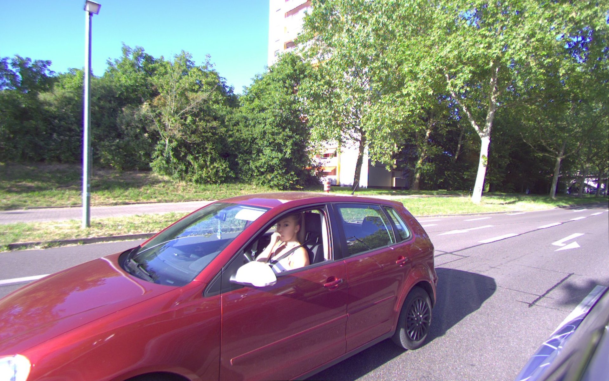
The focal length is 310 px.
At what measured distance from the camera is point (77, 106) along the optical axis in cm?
1842

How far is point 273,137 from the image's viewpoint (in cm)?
2274

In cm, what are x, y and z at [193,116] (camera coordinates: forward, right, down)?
(2219, -755, -478)

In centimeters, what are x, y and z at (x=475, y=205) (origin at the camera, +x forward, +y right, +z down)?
(2030, 1128, 117)

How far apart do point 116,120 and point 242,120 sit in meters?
8.03

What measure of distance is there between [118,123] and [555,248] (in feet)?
71.4

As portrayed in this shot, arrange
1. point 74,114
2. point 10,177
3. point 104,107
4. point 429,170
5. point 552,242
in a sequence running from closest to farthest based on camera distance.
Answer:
point 552,242 → point 10,177 → point 74,114 → point 104,107 → point 429,170

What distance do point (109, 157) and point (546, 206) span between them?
31.3 meters

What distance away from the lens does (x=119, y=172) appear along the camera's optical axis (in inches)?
720

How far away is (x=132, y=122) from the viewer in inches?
763

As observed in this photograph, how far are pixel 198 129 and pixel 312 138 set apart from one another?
25.0 feet

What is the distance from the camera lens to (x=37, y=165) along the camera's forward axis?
1682cm

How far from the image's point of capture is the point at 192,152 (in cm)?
2045

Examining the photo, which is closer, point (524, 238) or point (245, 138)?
point (524, 238)

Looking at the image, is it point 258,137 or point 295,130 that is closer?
point 258,137

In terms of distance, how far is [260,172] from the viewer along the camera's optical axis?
22.3m

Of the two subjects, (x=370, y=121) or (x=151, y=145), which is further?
(x=370, y=121)

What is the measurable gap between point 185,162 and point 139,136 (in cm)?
315

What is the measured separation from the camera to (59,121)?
18.4 meters

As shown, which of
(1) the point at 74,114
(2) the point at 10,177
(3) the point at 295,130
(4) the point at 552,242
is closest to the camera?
(4) the point at 552,242

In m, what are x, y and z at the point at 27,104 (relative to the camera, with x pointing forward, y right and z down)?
(16.65, -14.41, -4.19)

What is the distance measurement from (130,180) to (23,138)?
18.6 feet

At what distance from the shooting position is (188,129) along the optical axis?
19.8 metres
